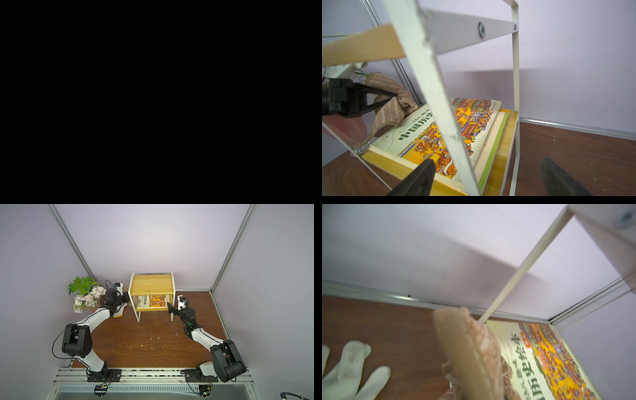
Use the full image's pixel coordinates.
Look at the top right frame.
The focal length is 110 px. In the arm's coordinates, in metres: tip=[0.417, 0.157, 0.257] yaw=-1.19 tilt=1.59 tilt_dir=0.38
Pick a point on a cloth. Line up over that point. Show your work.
Cloth: pixel (390, 109)
Spot straight below the gripper: (481, 160)
Offset right in the image ≈ -0.224 m
Offset up in the image ≈ 0.160 m
Image right, in the arm's axes = (cos(yaw), sin(yaw)) = (cos(-1.19), sin(-1.19)) = (0.372, -0.928)
Image up, in the arm's axes = (-sin(yaw), cos(yaw)) = (0.928, 0.372)
Move = offset right × image right + offset up × image up = -0.224 × (0.372, -0.928) + 0.160 × (0.928, 0.372) = (0.065, 0.267) m
New position = tip + move = (0.417, 0.157) + (0.065, 0.267) = (0.482, 0.424) m
Length of the move = √(0.065² + 0.267²) = 0.275 m
Lined up already (within 0.02 m)? 0.275 ≥ 0.02, so no
